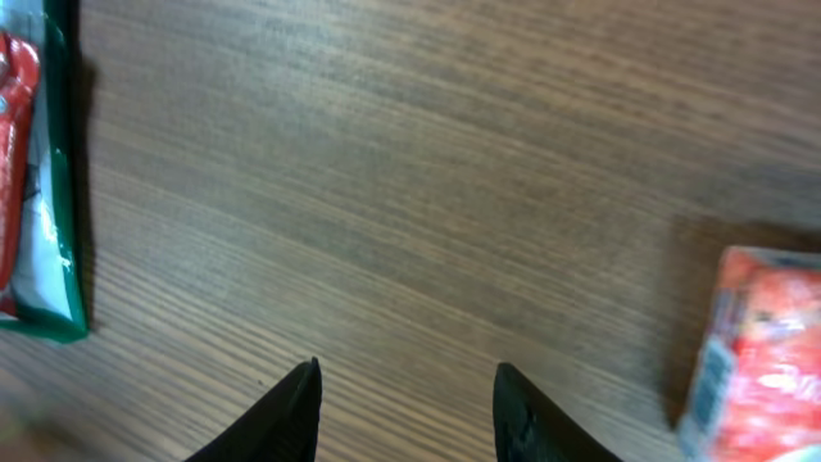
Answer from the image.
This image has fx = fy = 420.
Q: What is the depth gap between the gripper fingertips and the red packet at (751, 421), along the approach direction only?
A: 0.5 in forward.
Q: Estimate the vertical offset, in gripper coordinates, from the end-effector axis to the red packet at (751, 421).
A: It's 1.0 in down in the gripper's frame.
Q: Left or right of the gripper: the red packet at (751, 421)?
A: It's right for the red packet at (751, 421).
